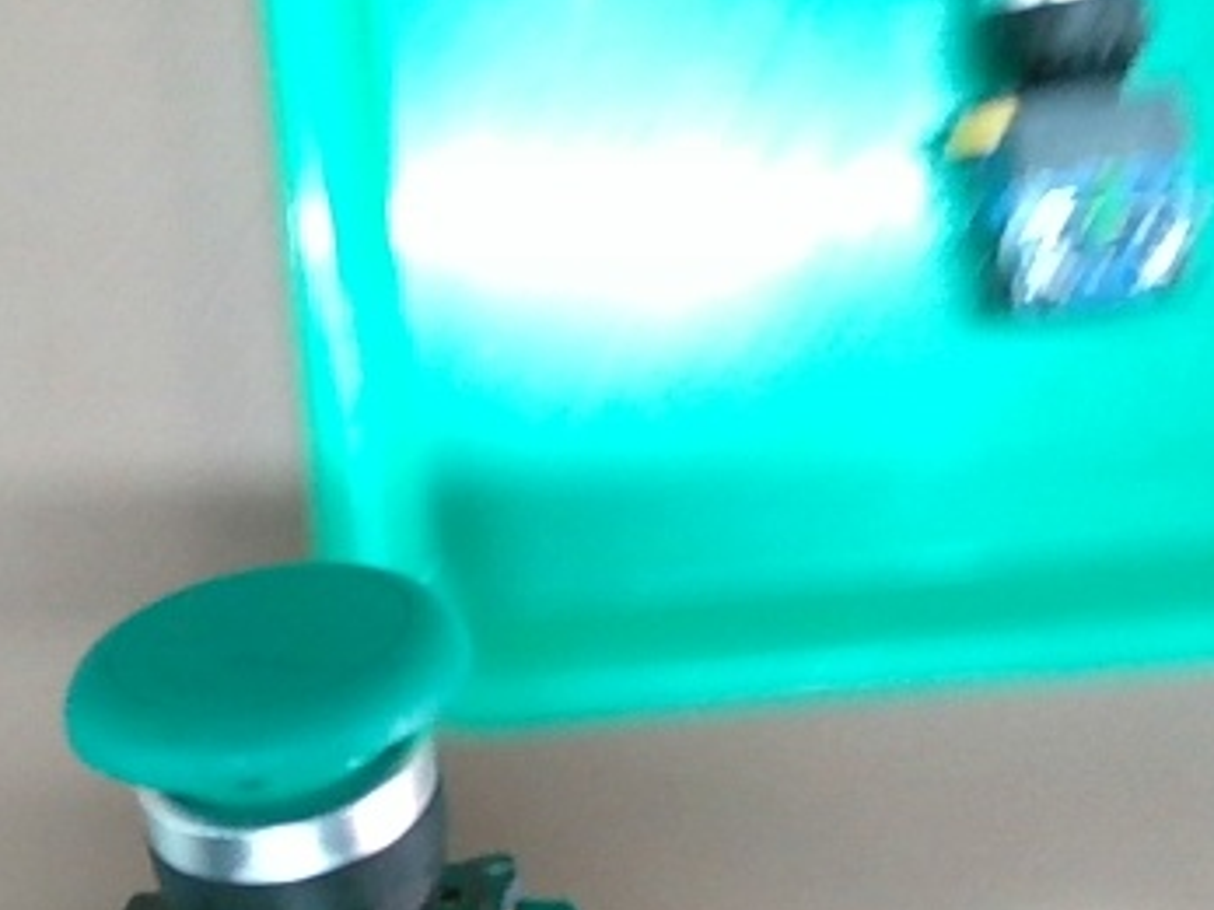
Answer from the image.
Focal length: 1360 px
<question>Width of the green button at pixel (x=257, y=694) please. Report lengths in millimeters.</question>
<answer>It's about 36 millimeters across.</answer>
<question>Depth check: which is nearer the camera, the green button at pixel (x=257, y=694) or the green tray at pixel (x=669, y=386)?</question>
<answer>Should be the green button.</answer>
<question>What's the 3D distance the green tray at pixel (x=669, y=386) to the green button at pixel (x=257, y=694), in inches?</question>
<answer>Looks like 7 inches.</answer>
